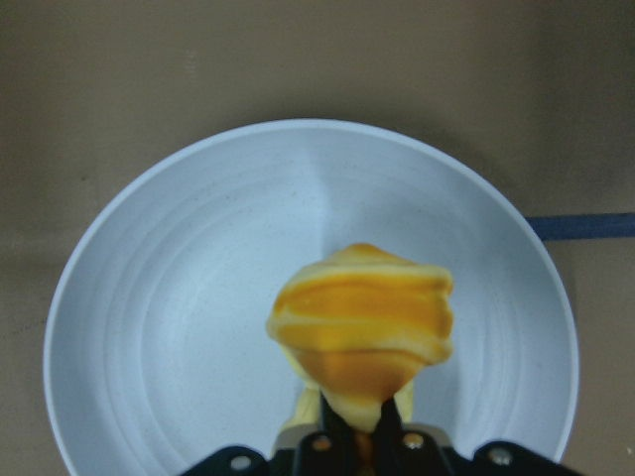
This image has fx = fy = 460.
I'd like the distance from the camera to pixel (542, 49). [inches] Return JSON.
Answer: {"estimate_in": 7.0}
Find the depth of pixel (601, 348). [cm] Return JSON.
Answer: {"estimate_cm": 19.8}
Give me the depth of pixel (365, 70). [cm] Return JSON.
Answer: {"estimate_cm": 17.9}
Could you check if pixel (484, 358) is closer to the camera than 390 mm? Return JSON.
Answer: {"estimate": true}
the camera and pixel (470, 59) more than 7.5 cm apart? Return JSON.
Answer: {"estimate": true}
